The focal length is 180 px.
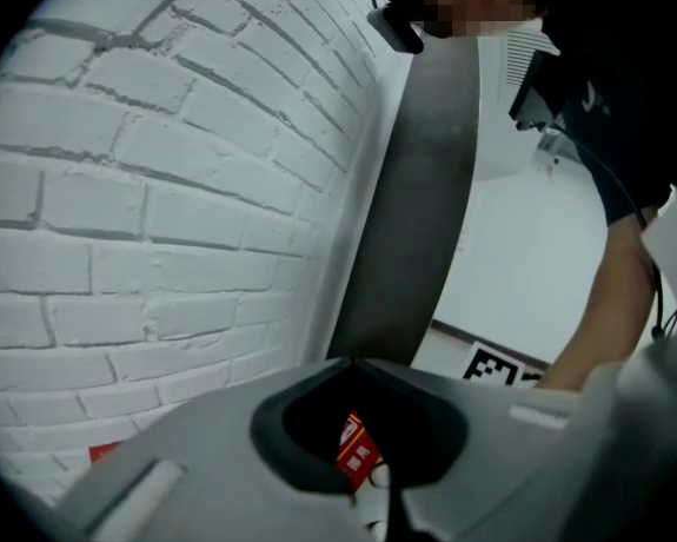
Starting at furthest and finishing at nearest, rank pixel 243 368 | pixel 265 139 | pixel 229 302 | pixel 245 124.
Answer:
1. pixel 243 368
2. pixel 229 302
3. pixel 265 139
4. pixel 245 124

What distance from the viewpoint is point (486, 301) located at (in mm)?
2317

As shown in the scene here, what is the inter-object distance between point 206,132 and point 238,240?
137 millimetres

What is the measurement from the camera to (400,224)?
14.11 inches

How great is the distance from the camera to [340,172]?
331 millimetres

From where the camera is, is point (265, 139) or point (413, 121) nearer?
point (265, 139)

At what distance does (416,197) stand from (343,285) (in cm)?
25.4

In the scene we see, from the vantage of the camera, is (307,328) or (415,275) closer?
(415,275)

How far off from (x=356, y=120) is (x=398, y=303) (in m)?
0.397

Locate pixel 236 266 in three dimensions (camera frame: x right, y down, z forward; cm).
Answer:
(-14.1, -0.6, 22.5)

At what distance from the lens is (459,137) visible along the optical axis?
11.42 inches

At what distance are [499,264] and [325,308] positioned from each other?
10.603 ft

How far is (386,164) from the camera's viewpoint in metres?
0.377

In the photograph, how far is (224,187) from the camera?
0.593 ft

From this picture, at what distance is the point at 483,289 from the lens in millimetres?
2372

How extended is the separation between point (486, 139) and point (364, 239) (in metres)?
3.471

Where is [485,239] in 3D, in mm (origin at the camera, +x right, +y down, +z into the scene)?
(2452, -530, 2437)

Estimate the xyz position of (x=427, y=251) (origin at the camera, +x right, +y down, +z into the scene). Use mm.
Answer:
(177, -39, 329)

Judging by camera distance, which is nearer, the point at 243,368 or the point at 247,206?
the point at 247,206

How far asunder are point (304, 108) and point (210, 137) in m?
0.155

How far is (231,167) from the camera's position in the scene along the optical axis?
178 millimetres

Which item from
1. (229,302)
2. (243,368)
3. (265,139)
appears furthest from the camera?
(243,368)

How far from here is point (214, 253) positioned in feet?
0.643
